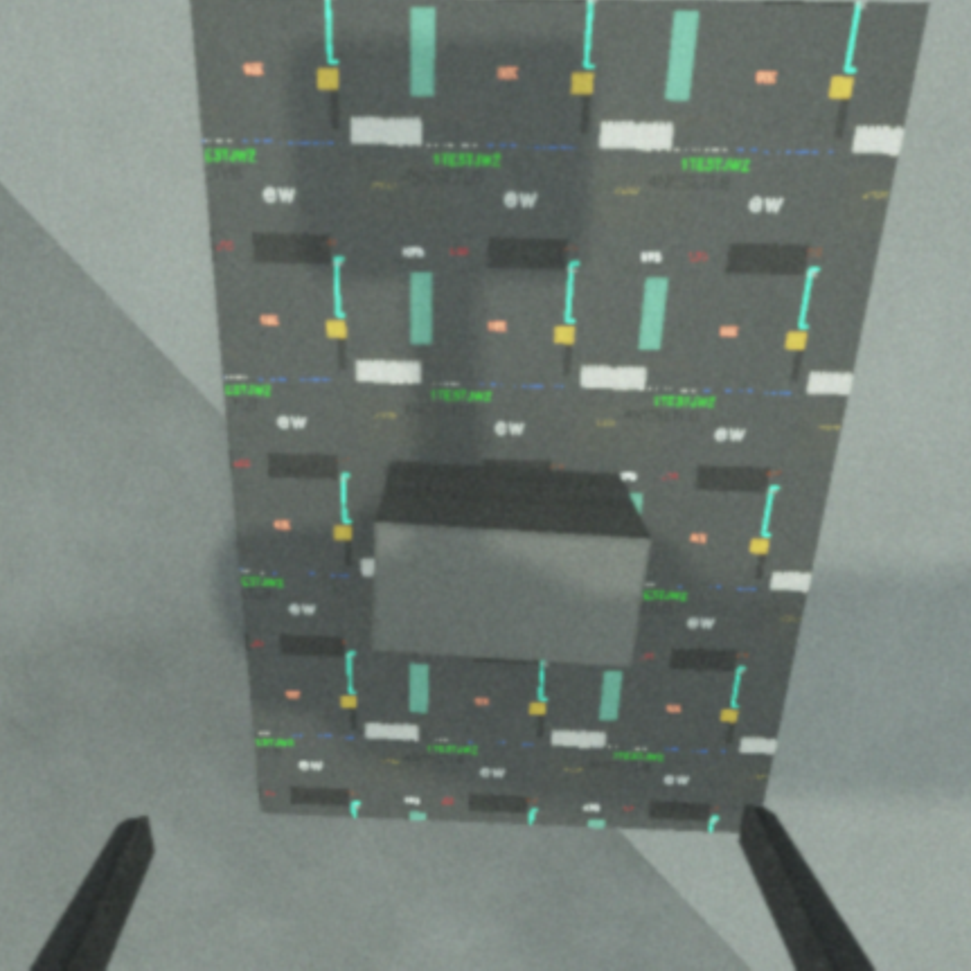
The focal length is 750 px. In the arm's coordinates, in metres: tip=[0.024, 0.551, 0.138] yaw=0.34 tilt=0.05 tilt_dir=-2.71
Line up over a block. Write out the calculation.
Block: pixel (508, 564)
Where the gripper would land: (455, 631)
Error right in the image ≈ 0.011 m
Error up in the image ≈ 0.016 m
Image right, in the arm's axes = (cos(yaw), sin(yaw)) = (cos(0.34), sin(0.34)) = (0.943, 0.333)
Image up, in the arm's axes = (-sin(yaw), cos(yaw)) = (-0.333, 0.943)
Move = error right * image right + error up * image up = 0.011 * (0.943, 0.333) + 0.016 * (-0.333, 0.943) = (0.005, 0.019) m
New position = tip + move = (0.024, 0.551) + (0.005, 0.019) = (0.029, 0.570) m
Distance to move = sqrt(0.005^2 + 0.019^2) = 0.01965 m
Lined up already (within 0.02 m)? 0.01965 < 0.02, so yes
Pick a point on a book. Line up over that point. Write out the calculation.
Book: pixel (541, 325)
Where the gripper would land: (455, 631)
Error right in the image ≈ 0.019 m
Error up in the image ≈ 0.057 m
Image right, in the arm's axes = (cos(yaw), sin(yaw)) = (cos(0.34), sin(0.34)) = (0.943, 0.333)
Image up, in the arm's axes = (-sin(yaw), cos(yaw)) = (-0.333, 0.943)
Move = error right * image right + error up * image up = 0.019 * (0.943, 0.333) + 0.057 * (-0.333, 0.943) = (-0.001, 0.060) m
New position = tip + move = (0.024, 0.551) + (-0.001, 0.060) = (0.023, 0.611) m
Distance to move = sqrt((-0.001)^2 + 0.060^2) = 0.060 m
Lined up already (within 0.02 m)? 0.060 >= 0.02, so no
